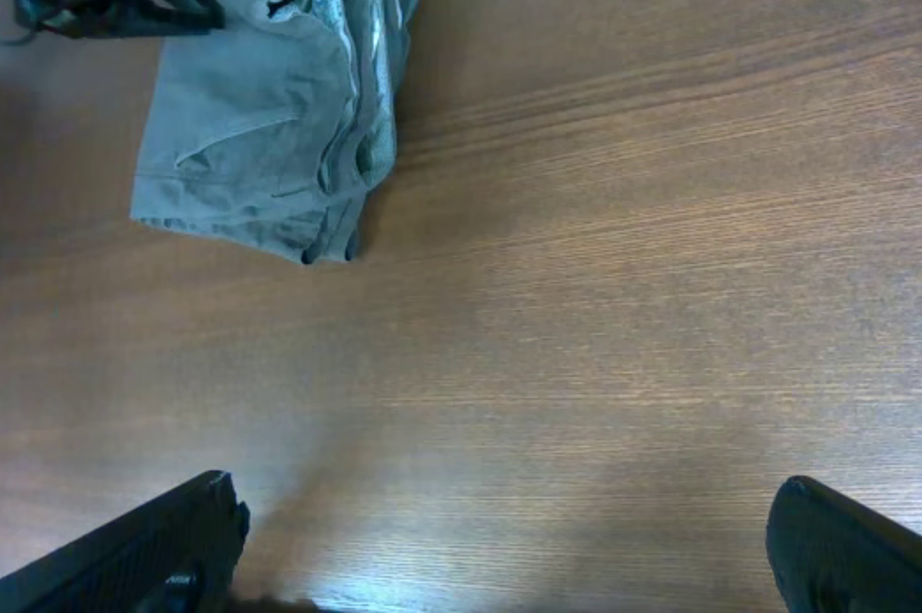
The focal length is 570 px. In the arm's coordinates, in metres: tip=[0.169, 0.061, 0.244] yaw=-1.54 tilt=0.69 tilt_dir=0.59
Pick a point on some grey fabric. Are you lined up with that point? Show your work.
Grey fabric: pixel (268, 140)
Where the gripper would land if it went straight down: (685, 412)
Error right in the image ~ -0.293 m
Error up in the image ~ 0.198 m
Image right, in the arm's axes = (cos(yaw), sin(yaw)) = (cos(-1.54), sin(-1.54)) = (0.031, -1.000)
Image up, in the arm's axes = (-sin(yaw), cos(yaw)) = (1.000, 0.031)
Move = error right * image right + error up * image up = -0.293 * (0.031, -1.000) + 0.198 * (1.000, 0.031) = (0.189, 0.299) m
Target = tip + move = (0.169, 0.061) + (0.189, 0.299) = (0.358, 0.360) m
Length of the move = sqrt(0.189**2 + 0.299**2) = 0.354 m
Lined up (within 0.02 m)? 0.354 >= 0.02, so no
